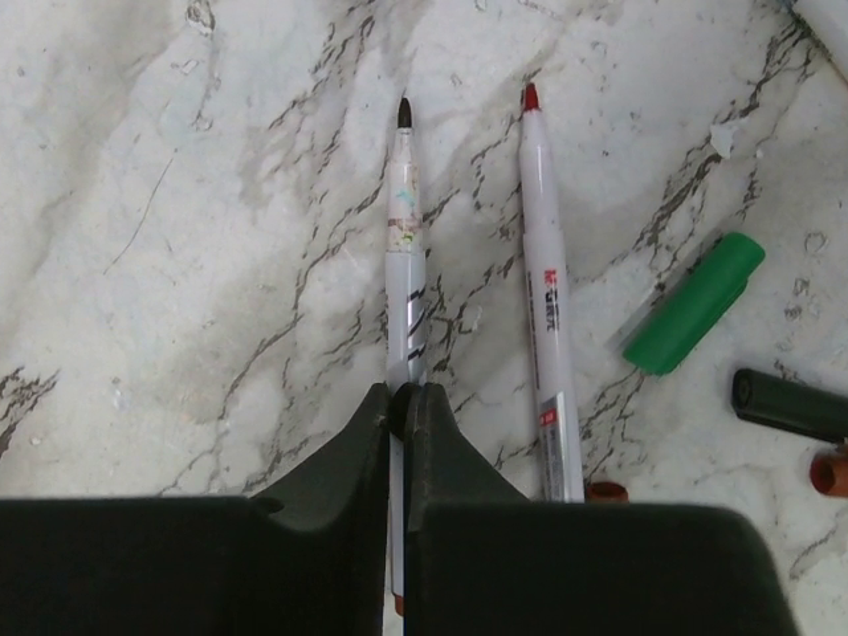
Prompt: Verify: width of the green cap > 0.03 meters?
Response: no

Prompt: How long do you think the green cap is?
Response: Roughly 0.041 meters at its longest.

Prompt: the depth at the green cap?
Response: Approximately 0.144 meters.

